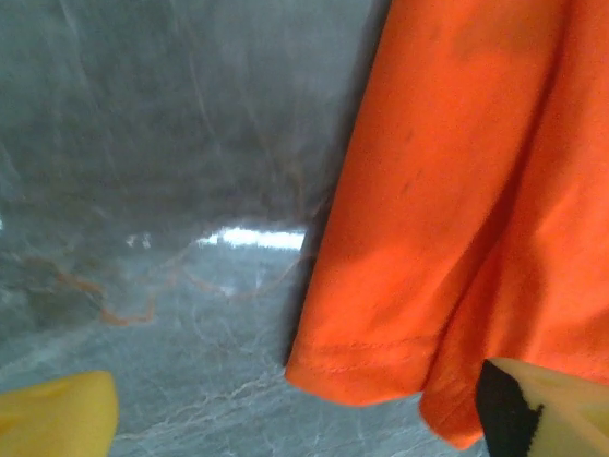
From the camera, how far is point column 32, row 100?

~8.5 centimeters

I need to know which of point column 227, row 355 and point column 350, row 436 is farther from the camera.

Point column 350, row 436

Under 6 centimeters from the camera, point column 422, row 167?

Nope

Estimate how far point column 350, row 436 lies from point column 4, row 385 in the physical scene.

~11.6 centimeters

